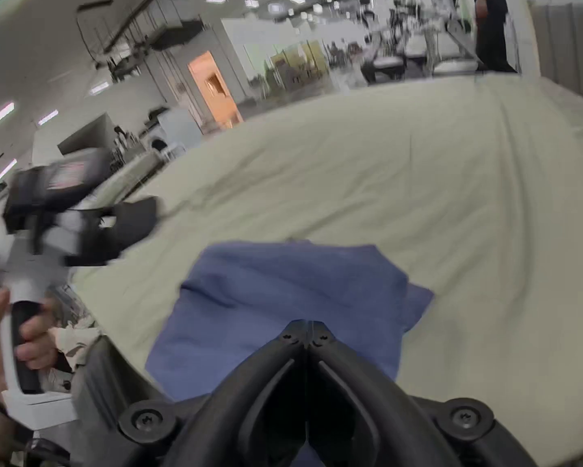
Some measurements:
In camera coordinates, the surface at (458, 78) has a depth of fifty-nine centimetres.
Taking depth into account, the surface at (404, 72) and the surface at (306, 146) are three hundred sixty-one centimetres apart.
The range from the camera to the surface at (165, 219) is fifty centimetres.
